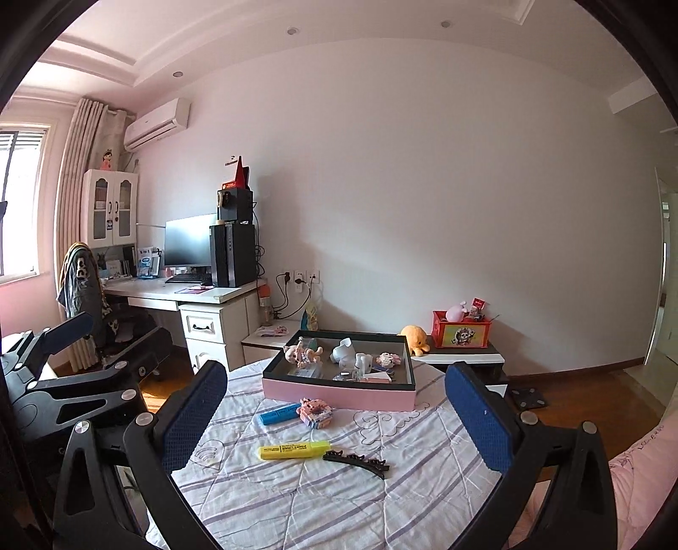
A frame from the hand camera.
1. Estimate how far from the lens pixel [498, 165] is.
About 127.2 cm.
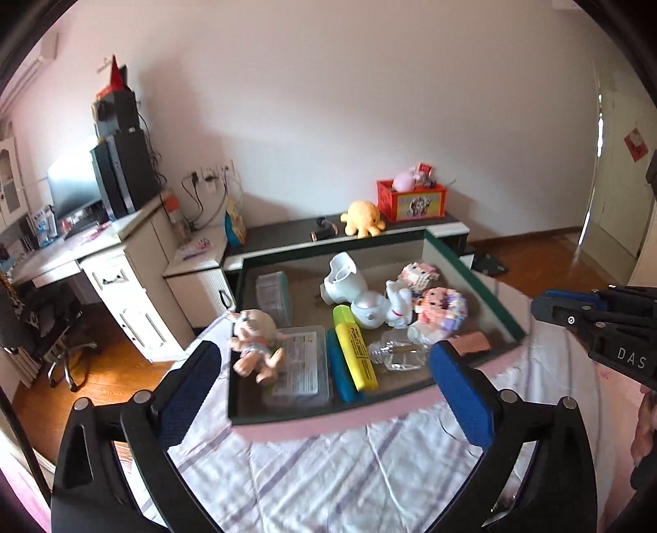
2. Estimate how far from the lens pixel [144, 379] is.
About 96.7 cm.
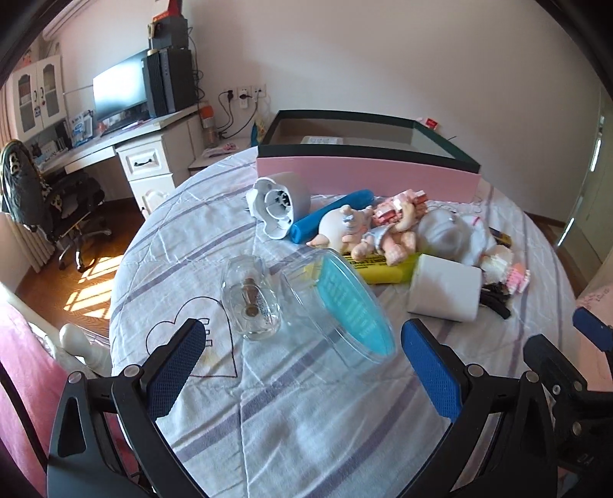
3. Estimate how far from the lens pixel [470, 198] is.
About 24.7 cm.
